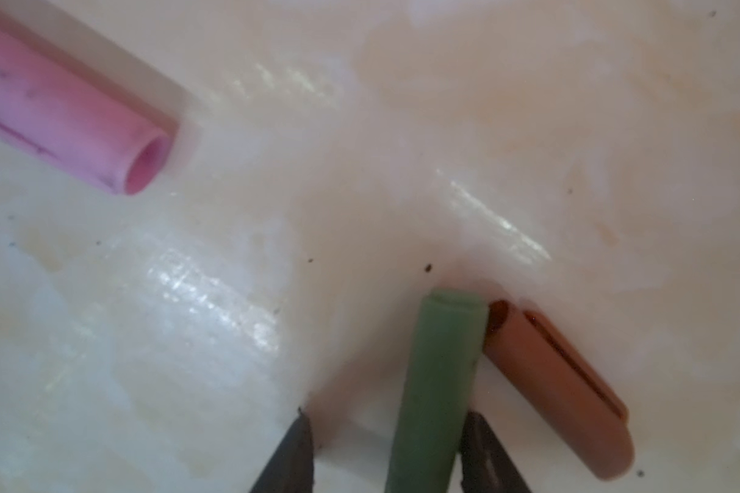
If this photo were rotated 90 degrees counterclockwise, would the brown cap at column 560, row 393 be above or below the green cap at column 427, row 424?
above
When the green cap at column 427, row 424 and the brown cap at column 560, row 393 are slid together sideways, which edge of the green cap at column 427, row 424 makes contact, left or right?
right
